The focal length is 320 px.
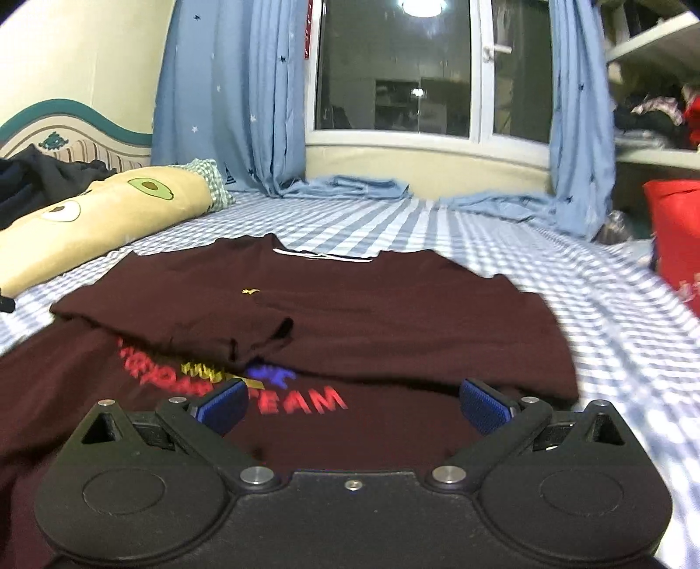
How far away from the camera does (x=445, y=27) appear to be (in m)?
1.138

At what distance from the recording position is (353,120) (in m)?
1.422

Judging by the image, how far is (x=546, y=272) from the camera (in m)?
0.549

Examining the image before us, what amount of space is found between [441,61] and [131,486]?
68.29 inches

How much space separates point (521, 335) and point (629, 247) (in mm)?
778

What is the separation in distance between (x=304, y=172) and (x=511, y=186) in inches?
36.88

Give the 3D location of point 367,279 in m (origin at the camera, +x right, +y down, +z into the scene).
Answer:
(0.018, -0.028, 0.446)

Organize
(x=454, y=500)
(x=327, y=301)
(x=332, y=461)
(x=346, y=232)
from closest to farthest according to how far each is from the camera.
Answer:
(x=454, y=500) → (x=332, y=461) → (x=327, y=301) → (x=346, y=232)

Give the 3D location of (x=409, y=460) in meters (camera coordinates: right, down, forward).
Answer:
(0.032, 0.094, 0.175)

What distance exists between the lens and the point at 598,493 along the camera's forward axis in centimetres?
3.9

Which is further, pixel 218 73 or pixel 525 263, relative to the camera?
pixel 218 73

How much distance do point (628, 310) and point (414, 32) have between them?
5.124ft

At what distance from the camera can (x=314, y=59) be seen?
4.250ft

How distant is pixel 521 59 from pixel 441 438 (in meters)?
1.686

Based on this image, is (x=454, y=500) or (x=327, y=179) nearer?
(x=454, y=500)

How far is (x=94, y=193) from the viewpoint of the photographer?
0.583m

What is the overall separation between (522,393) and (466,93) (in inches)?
60.66

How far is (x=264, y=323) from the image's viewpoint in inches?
10.95

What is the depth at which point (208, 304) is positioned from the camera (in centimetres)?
30.6

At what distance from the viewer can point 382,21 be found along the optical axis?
3.914ft

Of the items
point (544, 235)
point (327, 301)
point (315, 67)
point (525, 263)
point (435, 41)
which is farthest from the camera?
point (315, 67)

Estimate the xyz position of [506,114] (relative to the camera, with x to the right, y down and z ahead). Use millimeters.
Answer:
(706, -863, 1220)
